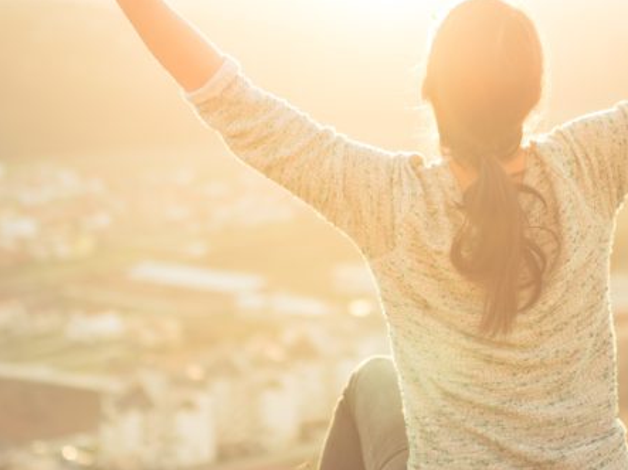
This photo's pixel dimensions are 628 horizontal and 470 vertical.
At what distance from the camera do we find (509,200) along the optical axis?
1796 millimetres

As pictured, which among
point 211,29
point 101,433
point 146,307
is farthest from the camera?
point 211,29

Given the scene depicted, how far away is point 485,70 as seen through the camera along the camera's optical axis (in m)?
1.81

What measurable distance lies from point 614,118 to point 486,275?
390 millimetres

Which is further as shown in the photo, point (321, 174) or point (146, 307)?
point (146, 307)

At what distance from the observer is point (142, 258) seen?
35.9 meters

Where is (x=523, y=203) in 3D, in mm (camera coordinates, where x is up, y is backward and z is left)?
(55, -1866, -359)

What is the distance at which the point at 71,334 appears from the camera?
2712 cm

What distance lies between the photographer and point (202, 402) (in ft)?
64.9

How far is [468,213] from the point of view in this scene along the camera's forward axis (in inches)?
71.4

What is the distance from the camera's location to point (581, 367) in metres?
1.96

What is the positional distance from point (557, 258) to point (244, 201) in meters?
42.3

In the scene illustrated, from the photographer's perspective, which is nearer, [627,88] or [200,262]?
[200,262]

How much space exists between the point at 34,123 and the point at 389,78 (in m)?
17.5

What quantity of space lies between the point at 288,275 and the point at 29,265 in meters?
8.60

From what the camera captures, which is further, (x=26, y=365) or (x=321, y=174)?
(x=26, y=365)

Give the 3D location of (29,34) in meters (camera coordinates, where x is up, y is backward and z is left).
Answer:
(10.52, -57.78, 14.90)

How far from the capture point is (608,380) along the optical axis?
6.58ft

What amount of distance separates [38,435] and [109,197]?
23.7 metres

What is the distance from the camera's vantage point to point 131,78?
57.5m

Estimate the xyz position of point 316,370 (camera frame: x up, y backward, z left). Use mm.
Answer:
(-2670, -21891, -64)

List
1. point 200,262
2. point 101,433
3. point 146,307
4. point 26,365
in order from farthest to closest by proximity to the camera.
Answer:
1. point 200,262
2. point 146,307
3. point 26,365
4. point 101,433

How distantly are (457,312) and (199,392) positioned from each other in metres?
18.7
